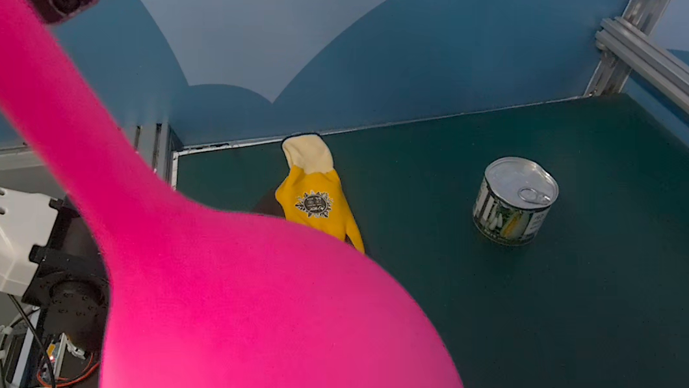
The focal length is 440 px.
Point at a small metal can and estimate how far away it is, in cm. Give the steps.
Pixel: (516, 198)
Endpoints: (501, 242), (529, 160)
Apparent span = sqrt((529 - 501)^2 + (242 - 160)^2) = 87 px
Physical span: about 9.4 cm
Distance from the camera = focal length * physical span / apparent span = 440 * 9.4 / 87 = 47.5 cm
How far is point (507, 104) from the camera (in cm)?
74.3
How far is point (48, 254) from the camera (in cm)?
33.1
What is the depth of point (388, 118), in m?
0.735
